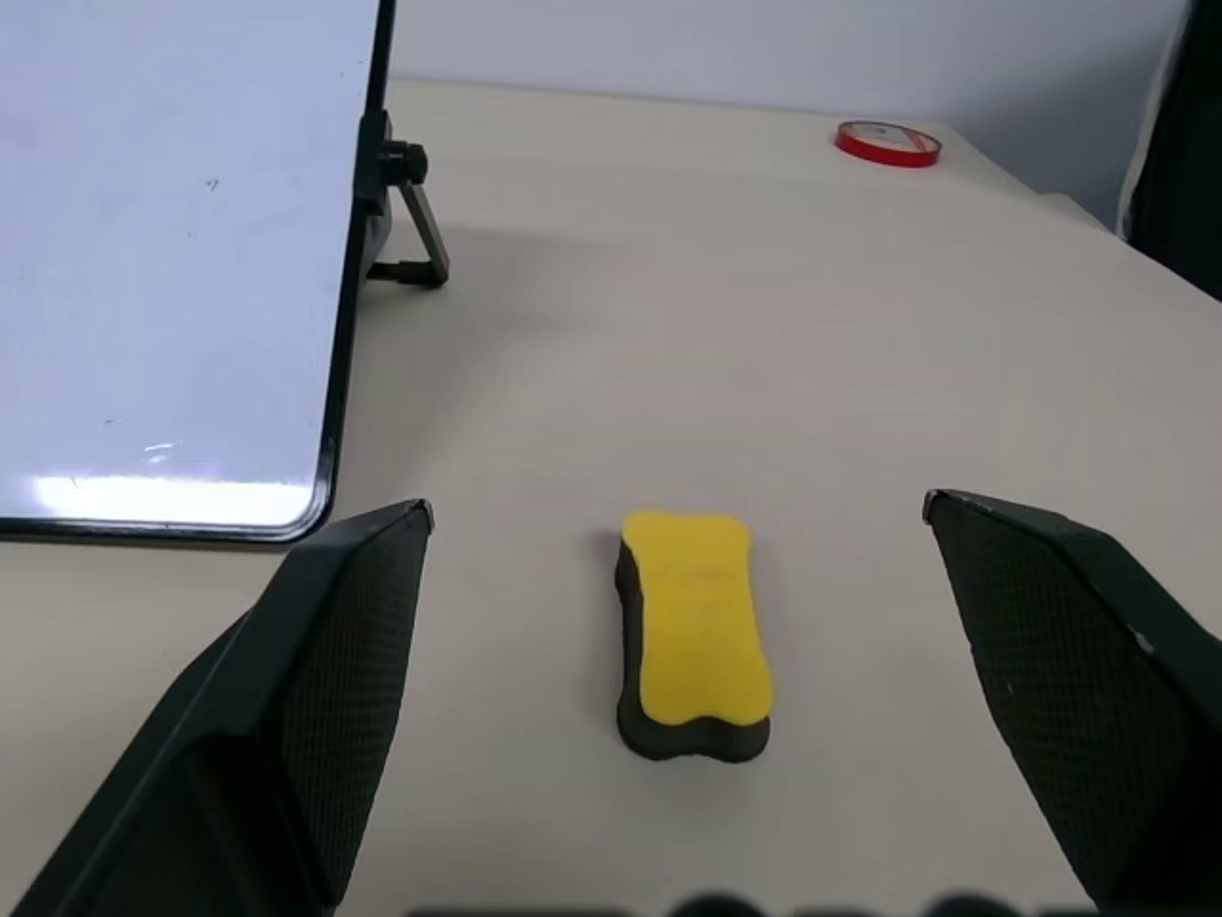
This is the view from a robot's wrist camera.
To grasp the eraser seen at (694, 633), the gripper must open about 3cm.
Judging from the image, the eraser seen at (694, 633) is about 7cm long.
